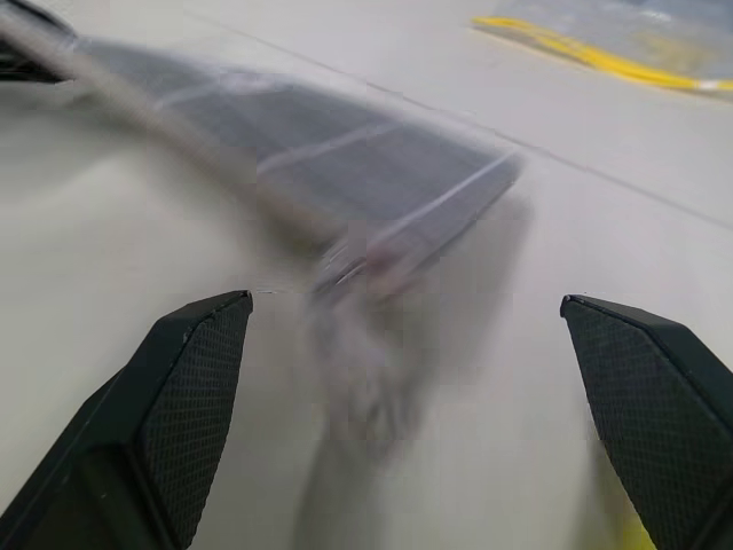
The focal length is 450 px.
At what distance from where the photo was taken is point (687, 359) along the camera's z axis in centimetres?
6.7

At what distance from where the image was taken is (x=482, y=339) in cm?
14.1

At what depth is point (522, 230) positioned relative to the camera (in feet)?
0.65

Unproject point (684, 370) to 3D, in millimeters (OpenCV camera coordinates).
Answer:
(47, 14, 66)

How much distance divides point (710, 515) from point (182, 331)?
0.08m

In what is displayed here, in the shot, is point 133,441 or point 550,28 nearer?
point 133,441

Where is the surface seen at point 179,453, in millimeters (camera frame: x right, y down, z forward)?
(-26, 26, 65)

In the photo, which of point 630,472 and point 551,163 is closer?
point 630,472

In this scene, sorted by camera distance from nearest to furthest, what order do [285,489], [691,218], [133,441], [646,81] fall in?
[133,441], [285,489], [691,218], [646,81]

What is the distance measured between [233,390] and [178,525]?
0.03 metres

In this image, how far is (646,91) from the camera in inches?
14.10

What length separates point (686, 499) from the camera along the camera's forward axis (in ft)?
0.20

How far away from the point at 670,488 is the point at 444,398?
2.59 inches

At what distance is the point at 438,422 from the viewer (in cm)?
12.3

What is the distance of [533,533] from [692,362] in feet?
0.22

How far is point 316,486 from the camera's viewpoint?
109mm

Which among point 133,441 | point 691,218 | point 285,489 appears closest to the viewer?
point 133,441

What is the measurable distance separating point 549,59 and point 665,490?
40.7cm

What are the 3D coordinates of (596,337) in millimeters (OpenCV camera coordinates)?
(47, 12, 89)

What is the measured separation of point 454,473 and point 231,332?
6.9cm

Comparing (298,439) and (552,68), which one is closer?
(298,439)

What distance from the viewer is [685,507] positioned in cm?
6.3

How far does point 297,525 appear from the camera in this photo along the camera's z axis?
0.10 m
